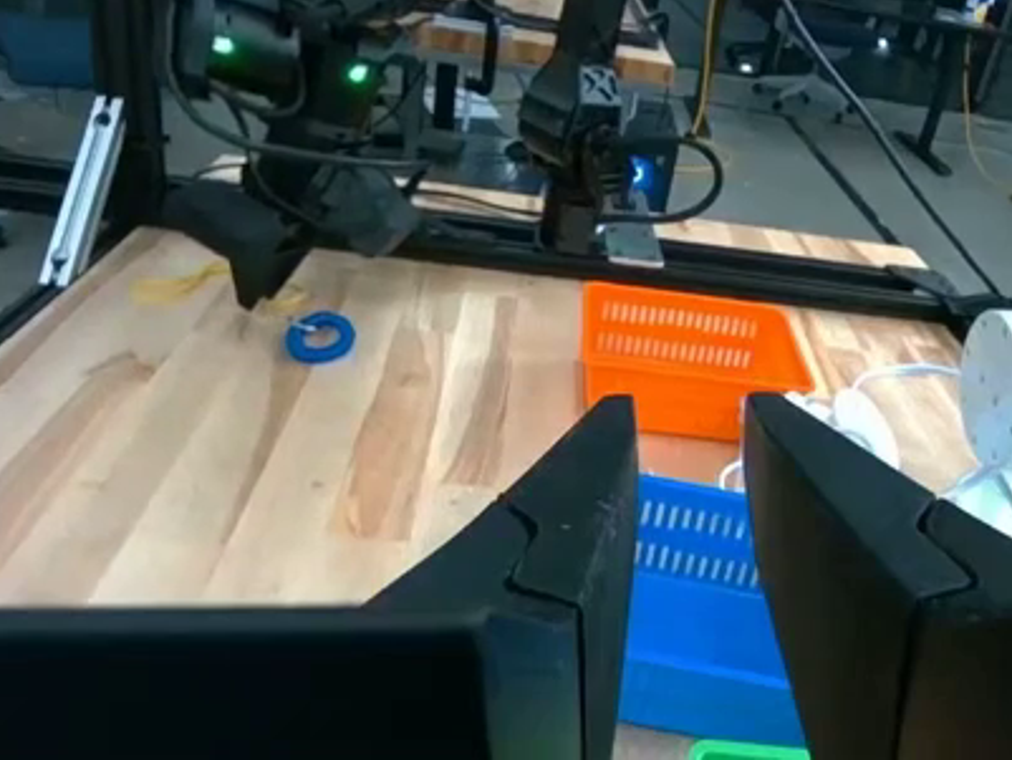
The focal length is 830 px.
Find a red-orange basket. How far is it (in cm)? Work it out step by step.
Location: (652, 344)
Edge pixels: (581, 351), (811, 380)
Size in the image = √((811 − 581)² + (380 − 351)²) = 232 px
Real size ≈ 16.5 cm
Distance = focal length × real size ÷ size in the image = 830 × 16.5 ÷ 232 = 59.0 cm
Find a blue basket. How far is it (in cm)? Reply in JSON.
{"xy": [702, 670], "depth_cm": 32.3}
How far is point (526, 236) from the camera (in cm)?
76.1
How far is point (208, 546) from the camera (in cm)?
40.5
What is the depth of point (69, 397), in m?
0.479
